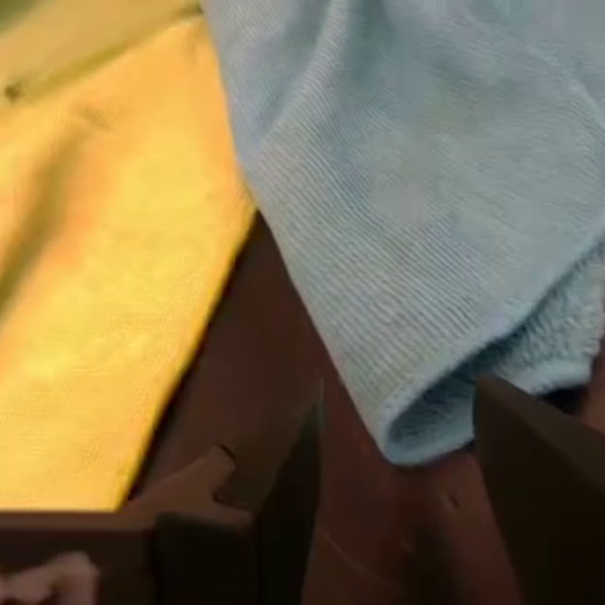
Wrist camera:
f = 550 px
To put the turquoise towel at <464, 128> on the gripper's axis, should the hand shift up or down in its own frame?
Up.
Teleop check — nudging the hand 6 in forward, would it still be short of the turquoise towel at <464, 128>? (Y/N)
N.
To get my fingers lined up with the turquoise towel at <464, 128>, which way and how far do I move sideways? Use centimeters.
Right 2.8 cm.
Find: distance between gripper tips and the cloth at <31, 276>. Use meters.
0.182 m.
